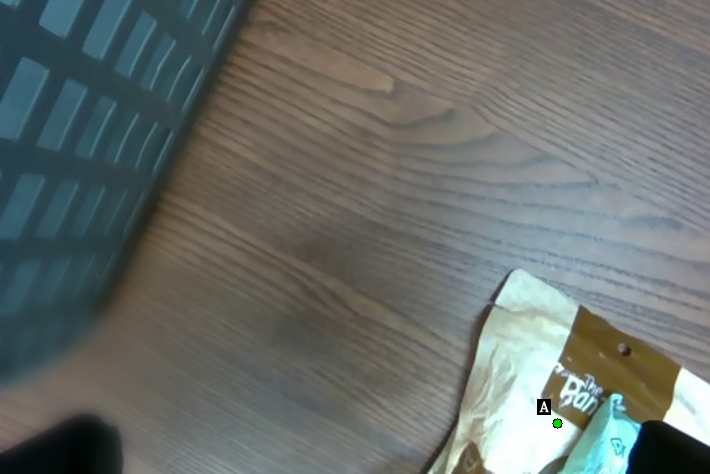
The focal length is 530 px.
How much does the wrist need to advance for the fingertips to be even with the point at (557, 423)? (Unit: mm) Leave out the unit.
144
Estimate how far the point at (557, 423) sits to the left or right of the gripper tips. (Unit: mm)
103 right
